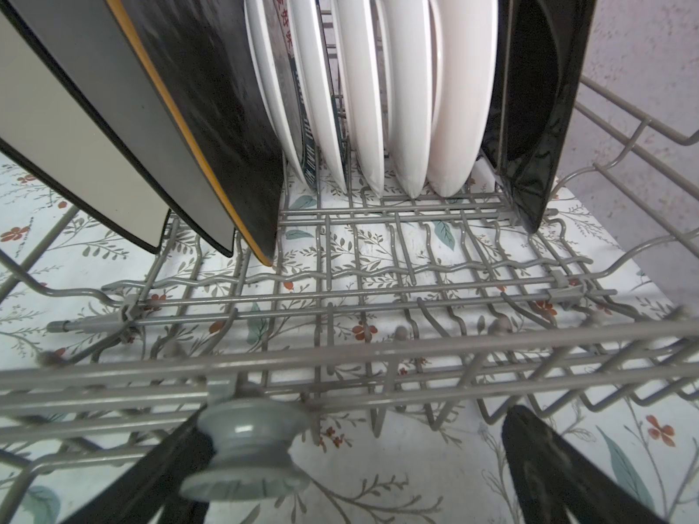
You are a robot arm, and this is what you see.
The image puts the point at (532,421) at a depth of 85 millimetres.
The image puts the point at (468,276) at a depth of 220 millimetres.
The image puts the point at (124,297) at a depth of 203 millimetres.
The image puts the point at (562,140) at a depth of 171 millimetres.
The image puts the point at (629,490) at a depth of 138 millimetres.
The image puts the point at (273,197) at a depth of 224 millimetres.
The distance between the lens and the point at (692,72) is 237 millimetres.
The Euclidean distance from the point at (124,297) to the point at (692,72) measures 483 millimetres.
